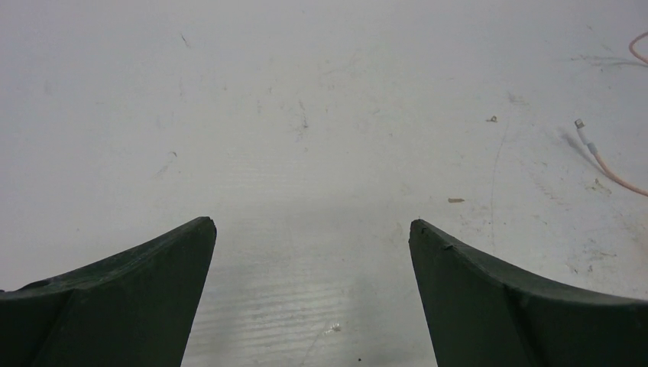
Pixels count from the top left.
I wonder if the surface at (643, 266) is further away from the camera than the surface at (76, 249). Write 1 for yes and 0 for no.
1
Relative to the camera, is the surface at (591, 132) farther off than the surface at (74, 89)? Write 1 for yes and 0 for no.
1
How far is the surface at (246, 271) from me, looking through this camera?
20.0 centimeters
